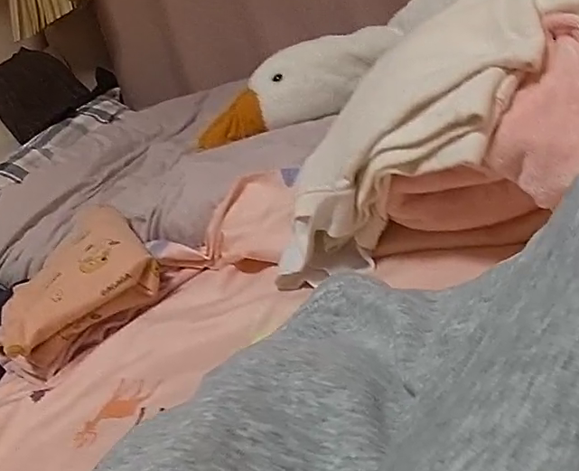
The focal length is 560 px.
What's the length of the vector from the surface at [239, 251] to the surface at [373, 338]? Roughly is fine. Around 351 mm
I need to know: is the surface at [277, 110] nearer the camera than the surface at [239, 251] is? No
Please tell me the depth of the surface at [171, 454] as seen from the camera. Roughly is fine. Around 160 mm
